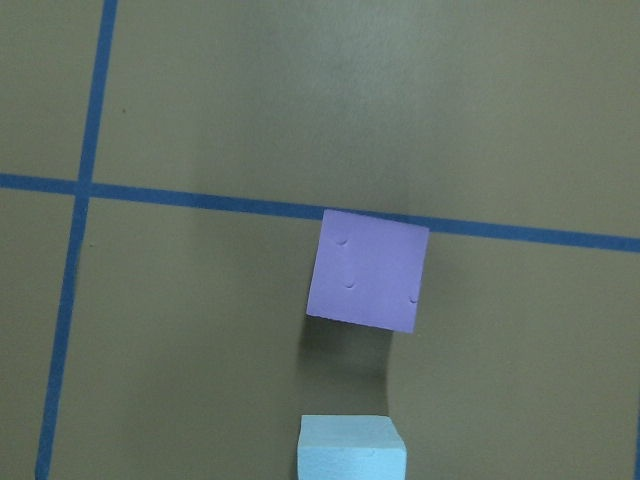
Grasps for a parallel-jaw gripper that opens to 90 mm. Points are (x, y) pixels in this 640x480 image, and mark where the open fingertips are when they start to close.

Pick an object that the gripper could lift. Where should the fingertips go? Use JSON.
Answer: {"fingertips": [[297, 258], [427, 282]]}

